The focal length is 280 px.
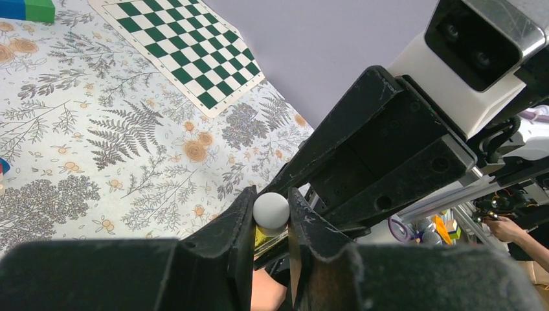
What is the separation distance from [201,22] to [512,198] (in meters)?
1.36

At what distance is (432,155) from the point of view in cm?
13.4

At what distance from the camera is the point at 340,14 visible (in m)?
0.68

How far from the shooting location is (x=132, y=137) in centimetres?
45.8

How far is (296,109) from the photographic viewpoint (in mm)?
851

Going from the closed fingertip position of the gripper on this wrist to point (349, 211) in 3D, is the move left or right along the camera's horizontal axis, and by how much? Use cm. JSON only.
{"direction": "right", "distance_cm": 4.2}

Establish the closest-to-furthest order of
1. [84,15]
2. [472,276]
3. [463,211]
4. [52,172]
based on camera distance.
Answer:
[472,276] → [52,172] → [84,15] → [463,211]

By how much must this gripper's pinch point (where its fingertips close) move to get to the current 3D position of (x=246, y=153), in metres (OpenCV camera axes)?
(-0.060, -0.029, 0.452)

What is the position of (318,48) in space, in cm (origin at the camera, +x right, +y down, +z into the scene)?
(11.4, -29.2, 73.5)

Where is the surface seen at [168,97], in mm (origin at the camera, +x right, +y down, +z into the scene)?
(-211, -120, 546)

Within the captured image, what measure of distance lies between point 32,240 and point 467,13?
1.445 ft

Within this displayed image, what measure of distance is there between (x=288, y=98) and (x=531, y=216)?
1.12 m

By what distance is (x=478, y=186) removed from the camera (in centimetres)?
71.1

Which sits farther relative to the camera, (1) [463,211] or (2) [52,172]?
(1) [463,211]

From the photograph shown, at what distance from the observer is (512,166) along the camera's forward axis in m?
0.42

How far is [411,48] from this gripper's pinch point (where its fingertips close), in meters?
0.11

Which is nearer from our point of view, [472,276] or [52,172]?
[472,276]

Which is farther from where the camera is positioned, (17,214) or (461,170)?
(17,214)

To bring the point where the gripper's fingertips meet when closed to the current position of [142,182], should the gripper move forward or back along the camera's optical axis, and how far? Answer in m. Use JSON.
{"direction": "forward", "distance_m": 0.280}

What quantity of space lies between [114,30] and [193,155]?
0.30 metres

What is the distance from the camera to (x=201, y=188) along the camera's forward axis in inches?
19.21

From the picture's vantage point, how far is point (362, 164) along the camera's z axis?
174mm

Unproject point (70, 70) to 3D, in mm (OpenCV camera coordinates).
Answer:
(-335, -144, 449)

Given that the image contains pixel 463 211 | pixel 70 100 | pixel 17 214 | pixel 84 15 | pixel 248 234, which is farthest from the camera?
pixel 463 211

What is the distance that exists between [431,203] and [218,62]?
711 mm

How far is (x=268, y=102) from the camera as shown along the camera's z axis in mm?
748

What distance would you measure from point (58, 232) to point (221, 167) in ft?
0.89
